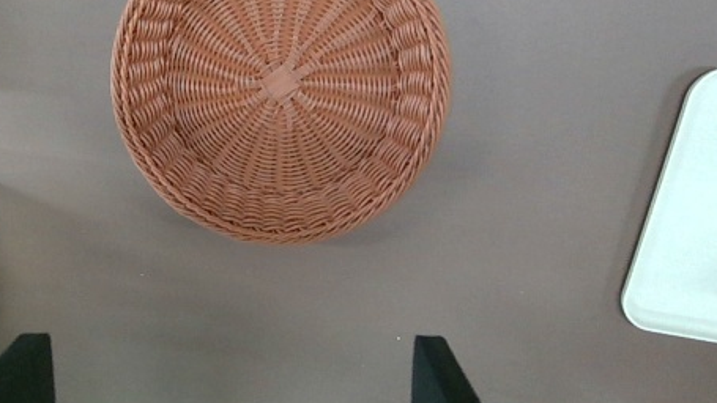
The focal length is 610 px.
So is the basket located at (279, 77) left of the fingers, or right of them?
right
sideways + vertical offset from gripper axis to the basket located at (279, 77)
1.1cm to the right; 4.9cm up
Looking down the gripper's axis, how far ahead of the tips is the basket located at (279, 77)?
42.1cm
